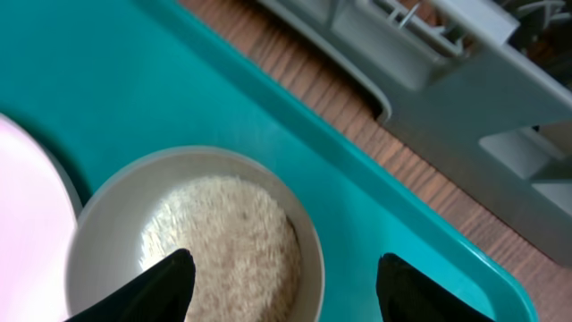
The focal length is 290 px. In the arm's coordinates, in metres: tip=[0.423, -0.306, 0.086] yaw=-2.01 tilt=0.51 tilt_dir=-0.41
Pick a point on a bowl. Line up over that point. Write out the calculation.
Bowl: at (104, 266)
Going straight down, the gripper lands at: (286, 227)
Offset right in the picture ≈ -0.094 m
Offset up in the picture ≈ -0.019 m
Picture right, in the arm's axes = (cos(yaw), sin(yaw)) = (cos(-2.01), sin(-2.01)) = (-0.425, -0.905)
Picture up, in the arm's axes = (-sin(yaw), cos(yaw)) = (0.905, -0.425)
Move = offset right × picture right + offset up × picture up = -0.094 × (-0.425, -0.905) + (-0.019) × (0.905, -0.425) = (0.023, 0.093) m
Goal = tip + move = (0.423, -0.306) + (0.023, 0.093) = (0.446, -0.213) m
Length of the move = √(0.023² + 0.093²) = 0.096 m
Already lined up (within 0.02 m)? 0.096 ≥ 0.02, so no
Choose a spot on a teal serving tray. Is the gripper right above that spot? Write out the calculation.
Teal serving tray: at (128, 85)
Going straight down, the gripper lands at: (286, 227)
Offset right in the picture ≈ -0.103 m
Offset up in the picture ≈ 0.087 m
Picture right, in the arm's axes = (cos(yaw), sin(yaw)) = (cos(-2.01), sin(-2.01)) = (-0.425, -0.905)
Picture up, in the arm's axes = (-sin(yaw), cos(yaw)) = (0.905, -0.425)
Move = offset right × picture right + offset up × picture up = -0.103 × (-0.425, -0.905) + 0.087 × (0.905, -0.425) = (0.123, 0.056) m
Goal = tip + move = (0.423, -0.306) + (0.123, 0.056) = (0.546, -0.250) m
Length of the move = √(0.123² + 0.056²) = 0.135 m
Lined up (within 0.02 m)? 0.135 ≥ 0.02, so no
